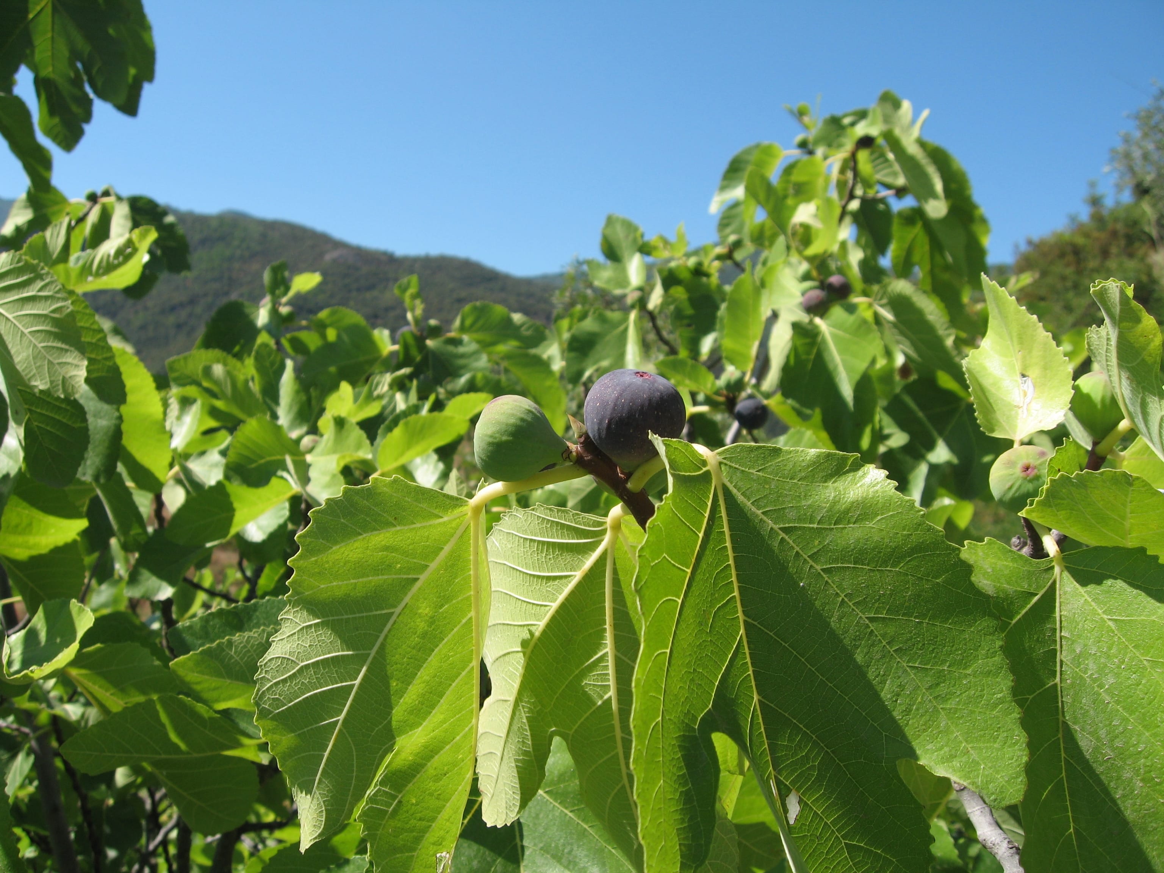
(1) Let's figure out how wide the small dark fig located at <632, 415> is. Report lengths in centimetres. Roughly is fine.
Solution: about 4 cm
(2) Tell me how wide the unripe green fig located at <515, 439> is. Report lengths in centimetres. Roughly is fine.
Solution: about 3 cm
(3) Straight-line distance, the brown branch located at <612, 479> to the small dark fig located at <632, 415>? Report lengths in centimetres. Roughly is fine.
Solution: about 3 cm
